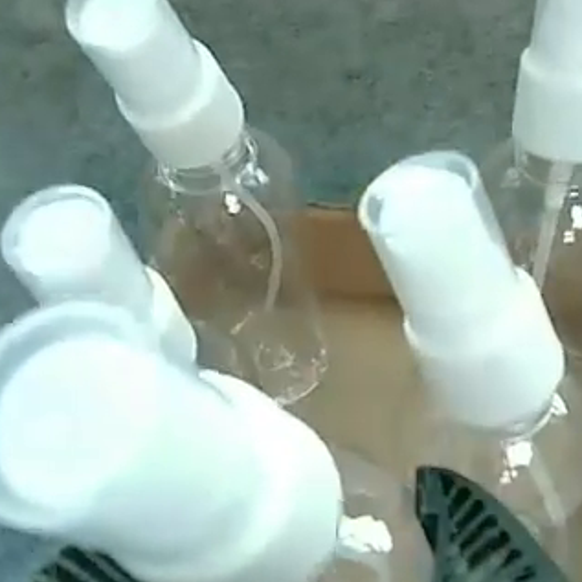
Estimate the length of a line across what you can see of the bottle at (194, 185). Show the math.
Real span ~ 3.8 cm
Edge pixels: (141, 204), (287, 154)
Apparent span = sqrt((287 - 141)**2 + (204 - 154)**2) = 154 px
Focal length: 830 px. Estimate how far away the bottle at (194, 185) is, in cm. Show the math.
Depth = focal length * real span / apparent span = 830 * 3.8 / 154 = 20.5 cm
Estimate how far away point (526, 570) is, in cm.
9.5
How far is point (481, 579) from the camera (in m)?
0.10
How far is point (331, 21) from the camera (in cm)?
35.9
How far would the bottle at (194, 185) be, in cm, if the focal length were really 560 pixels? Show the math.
Depth = focal length * real span / apparent span = 560 * 3.8 / 154 = 13.8 cm
